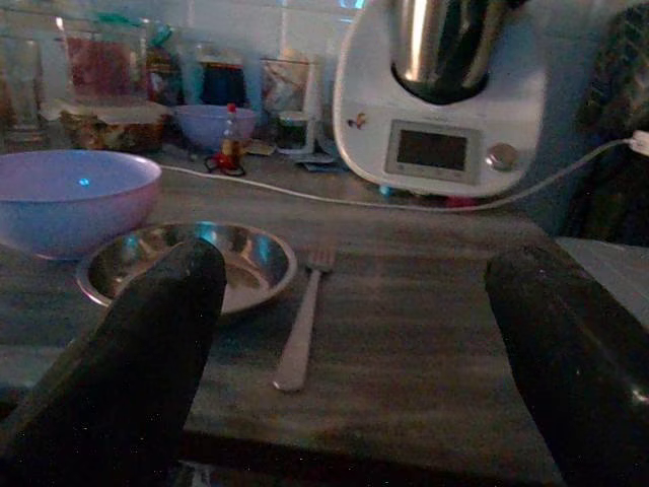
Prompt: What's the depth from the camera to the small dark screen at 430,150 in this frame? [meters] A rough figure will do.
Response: 0.55

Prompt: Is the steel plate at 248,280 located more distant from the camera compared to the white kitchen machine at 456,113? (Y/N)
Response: N

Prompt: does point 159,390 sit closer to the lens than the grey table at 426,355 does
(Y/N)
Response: Y

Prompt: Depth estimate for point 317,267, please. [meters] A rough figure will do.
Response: 0.33

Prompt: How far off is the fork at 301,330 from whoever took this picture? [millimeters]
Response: 255

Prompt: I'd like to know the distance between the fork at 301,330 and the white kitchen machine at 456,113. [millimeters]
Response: 426

